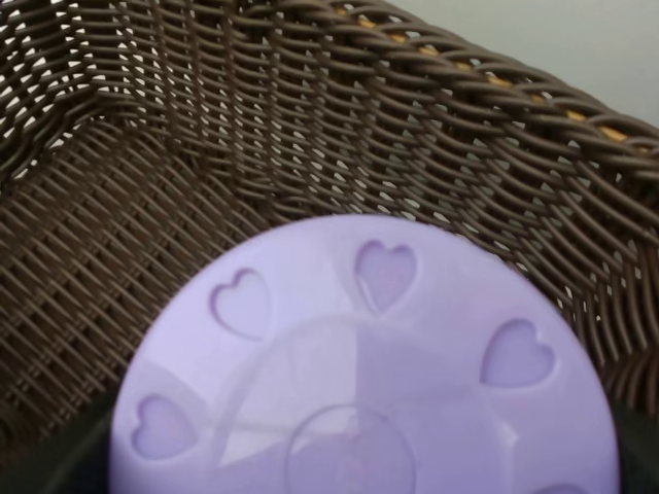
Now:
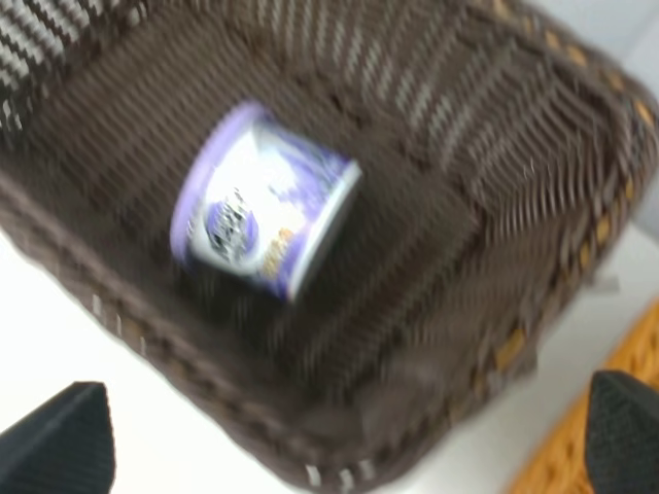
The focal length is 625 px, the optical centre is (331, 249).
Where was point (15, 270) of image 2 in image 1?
out of view
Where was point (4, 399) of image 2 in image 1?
out of view
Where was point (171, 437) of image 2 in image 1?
out of view
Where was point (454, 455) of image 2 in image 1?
out of view
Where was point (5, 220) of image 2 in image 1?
out of view
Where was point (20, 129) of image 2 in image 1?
out of view
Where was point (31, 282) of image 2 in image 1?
out of view
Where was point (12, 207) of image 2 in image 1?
out of view
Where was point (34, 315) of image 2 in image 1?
out of view
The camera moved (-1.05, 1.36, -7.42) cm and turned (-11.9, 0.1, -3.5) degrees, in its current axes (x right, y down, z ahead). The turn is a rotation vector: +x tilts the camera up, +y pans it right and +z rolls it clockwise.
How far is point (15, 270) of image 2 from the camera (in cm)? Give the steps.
Match in image 1: out of view, so can't triangulate
Depth by eye ≈ 31.2 cm
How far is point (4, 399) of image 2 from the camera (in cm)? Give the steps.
Match in image 1: out of view, so can't triangulate
Depth by eye ≈ 29.2 cm
